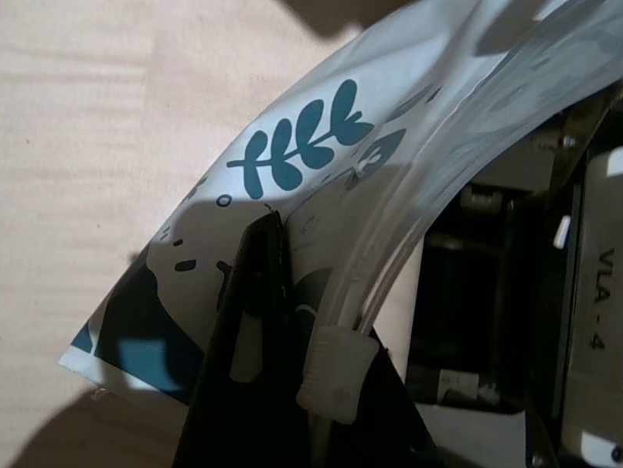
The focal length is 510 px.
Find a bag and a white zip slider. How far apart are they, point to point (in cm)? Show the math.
Bag: pixel (316, 133), depth ~ 13.8 cm
White zip slider: pixel (333, 376), depth ~ 7.4 cm
Offset across the image ~ 5.1 cm
Depth offset = 13.8 - 7.4 = 6.4 cm
Distance = sqrt(offset across the image**2 + depth offset**2) = sqrt(5.1**2 + 6.4**2) = 8.2 cm
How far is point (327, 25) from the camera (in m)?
0.211
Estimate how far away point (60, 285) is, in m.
0.196
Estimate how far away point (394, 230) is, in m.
0.086
